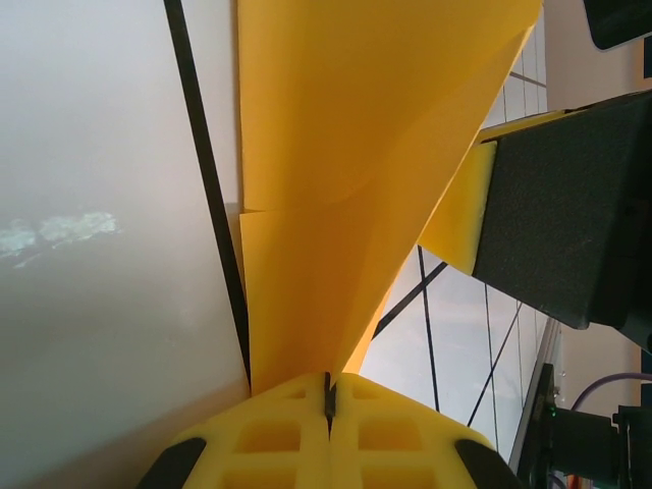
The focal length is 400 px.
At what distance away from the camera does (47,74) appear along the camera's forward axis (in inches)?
2.21

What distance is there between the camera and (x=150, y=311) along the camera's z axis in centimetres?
6.9

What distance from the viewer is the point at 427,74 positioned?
0.258ft

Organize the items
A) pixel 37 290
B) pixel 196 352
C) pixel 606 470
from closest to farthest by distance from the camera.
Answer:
pixel 37 290, pixel 196 352, pixel 606 470

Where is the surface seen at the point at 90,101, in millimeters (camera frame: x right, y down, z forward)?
(-36, -22, 61)

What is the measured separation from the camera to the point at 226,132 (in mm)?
83

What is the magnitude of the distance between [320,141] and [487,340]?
22.0 centimetres

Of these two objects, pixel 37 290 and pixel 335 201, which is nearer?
pixel 37 290

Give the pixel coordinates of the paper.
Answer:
(347, 173)

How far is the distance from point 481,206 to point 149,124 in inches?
3.11

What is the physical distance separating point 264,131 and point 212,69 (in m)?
0.02

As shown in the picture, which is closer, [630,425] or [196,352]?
[196,352]

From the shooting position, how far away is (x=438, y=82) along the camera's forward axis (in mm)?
79

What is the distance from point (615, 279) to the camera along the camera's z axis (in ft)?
0.35

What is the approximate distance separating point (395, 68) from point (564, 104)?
63.7 cm

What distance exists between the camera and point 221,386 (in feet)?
0.27

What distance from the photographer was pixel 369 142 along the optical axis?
3.37 inches

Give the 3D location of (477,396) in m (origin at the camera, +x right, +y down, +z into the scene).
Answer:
(0.092, 0.090, 0.242)
